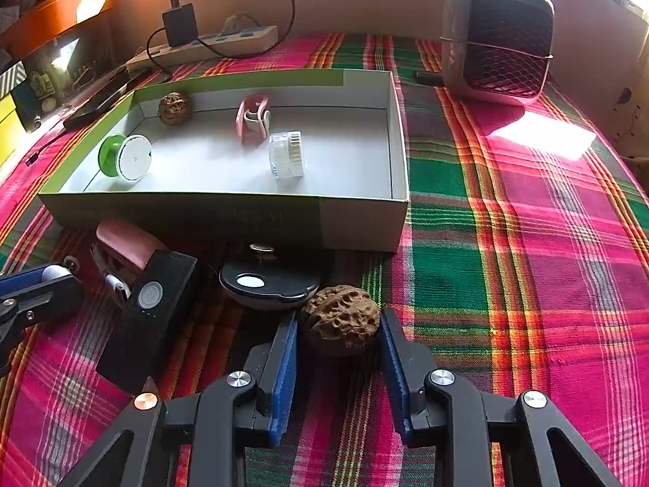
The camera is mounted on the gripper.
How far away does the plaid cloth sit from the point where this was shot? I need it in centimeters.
13.7
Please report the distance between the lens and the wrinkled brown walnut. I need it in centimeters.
10.8
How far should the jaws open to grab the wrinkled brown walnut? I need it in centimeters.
2.8
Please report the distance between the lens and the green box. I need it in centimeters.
13.7
